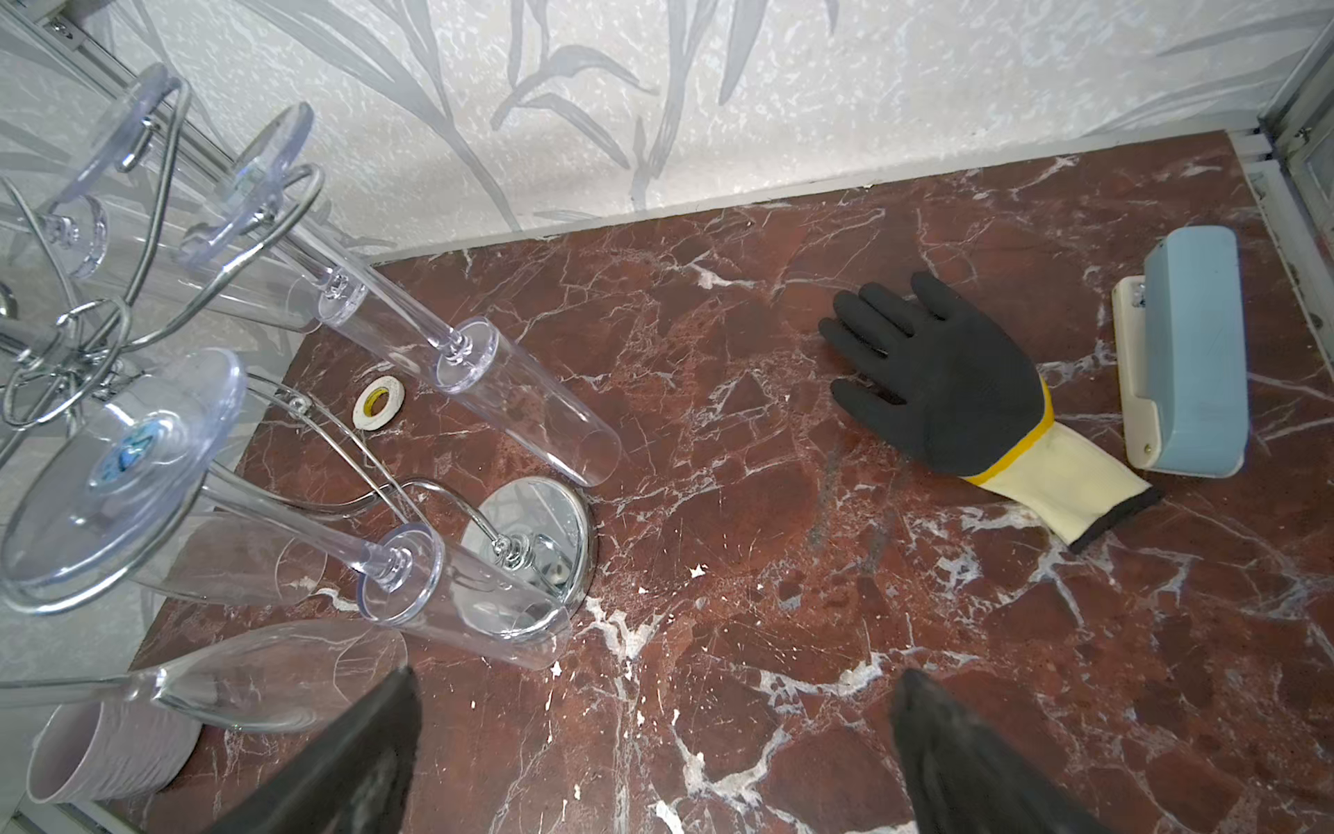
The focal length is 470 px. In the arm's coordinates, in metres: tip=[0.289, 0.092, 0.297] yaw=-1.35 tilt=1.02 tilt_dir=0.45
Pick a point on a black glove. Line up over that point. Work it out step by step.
Black glove: at (939, 383)
Spot straight below the gripper: (789, 697)
Error right in the image ≈ 0.143 m
Error up in the image ≈ 0.190 m
Image right, in the arm's axes = (cos(yaw), sin(yaw)) = (cos(-1.35), sin(-1.35)) = (0.219, -0.976)
Image up, in the arm's axes = (-sin(yaw), cos(yaw)) = (0.976, 0.219)
Move = error right × image right + error up × image up = 0.143 × (0.219, -0.976) + 0.190 × (0.976, 0.219) = (0.217, -0.098) m
New position = tip + move = (0.289, 0.092) + (0.217, -0.098) = (0.506, -0.006) m
Length of the move = √(0.217² + (-0.098)²) = 0.238 m
Lined up already (within 0.02 m)? 0.238 ≥ 0.02, so no
